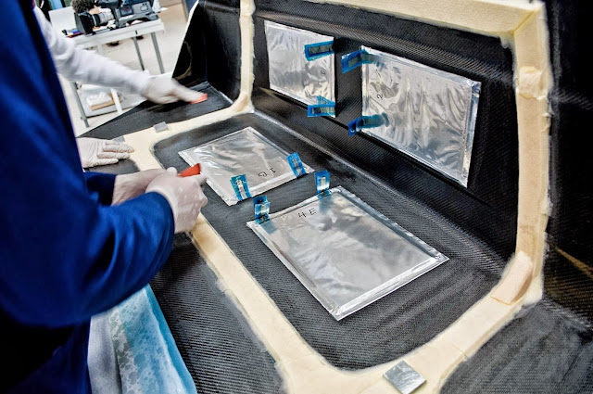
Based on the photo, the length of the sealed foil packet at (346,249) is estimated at 1 foot.
